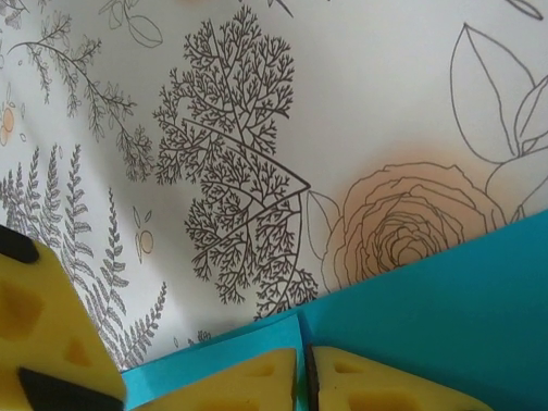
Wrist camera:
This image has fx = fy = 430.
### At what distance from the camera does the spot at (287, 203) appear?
10.3 cm

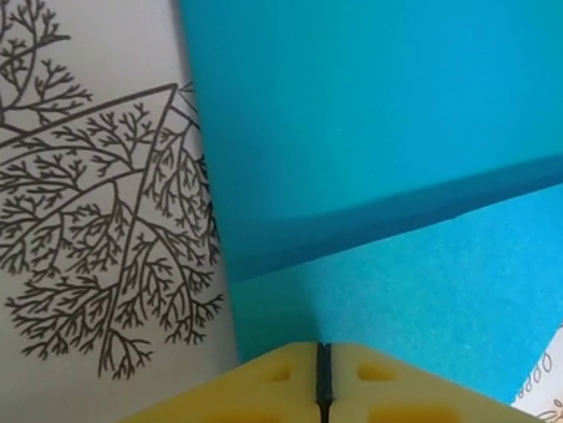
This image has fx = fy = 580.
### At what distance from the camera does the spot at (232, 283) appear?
10.2 cm

